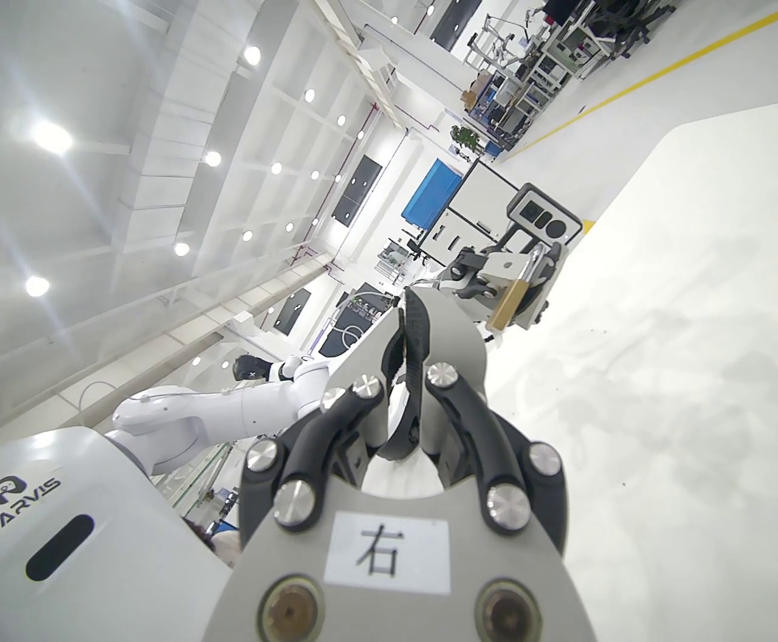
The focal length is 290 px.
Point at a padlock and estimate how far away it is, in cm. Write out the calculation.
Location: (509, 298)
Edges: (493, 332), (542, 243)
Size in the image = sqrt((542 - 493)^2 + (332 - 243)^2) = 102 px
Physical size: about 6.3 cm
Depth = focal length * physical size / size in the image = 290 * 6.3 / 102 = 17.9 cm
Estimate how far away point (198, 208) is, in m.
3.848
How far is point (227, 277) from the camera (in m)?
5.156
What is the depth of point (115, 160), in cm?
272.7
